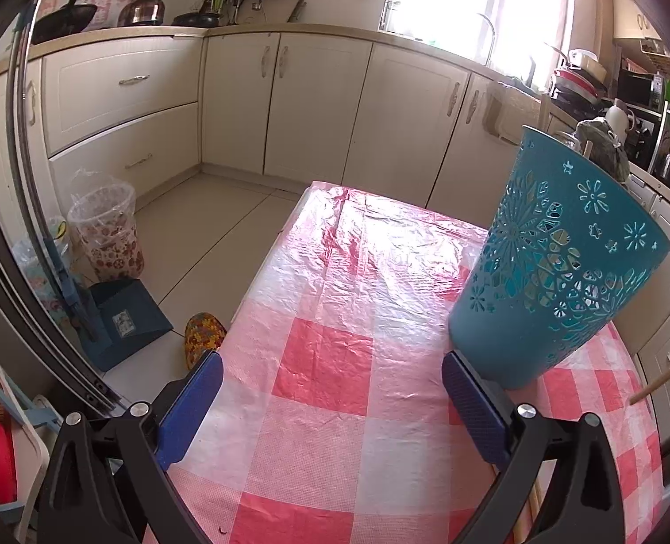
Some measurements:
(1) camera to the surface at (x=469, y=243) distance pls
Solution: 12.2 inches
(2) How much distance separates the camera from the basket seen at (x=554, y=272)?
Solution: 4.2 inches
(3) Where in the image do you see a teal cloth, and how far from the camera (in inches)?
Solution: teal cloth not visible
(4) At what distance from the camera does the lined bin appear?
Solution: 20.3 inches
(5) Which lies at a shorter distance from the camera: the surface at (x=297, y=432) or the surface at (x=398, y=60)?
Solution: the surface at (x=297, y=432)
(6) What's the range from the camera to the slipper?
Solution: 20.2 inches
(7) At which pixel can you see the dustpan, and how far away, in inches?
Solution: (x=121, y=316), 22.1 inches
